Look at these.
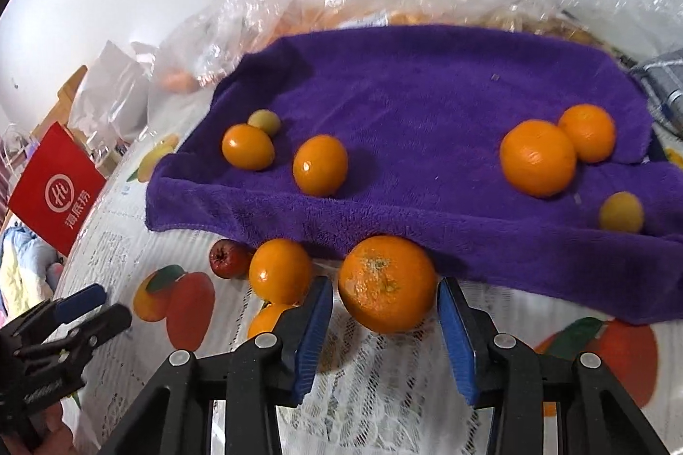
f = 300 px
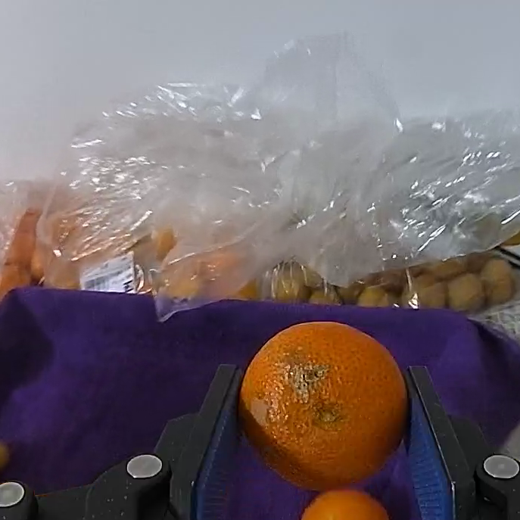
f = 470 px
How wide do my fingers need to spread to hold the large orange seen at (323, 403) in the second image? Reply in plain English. The large orange seen at (323, 403) in the second image has a width of 4.0 centimetres.
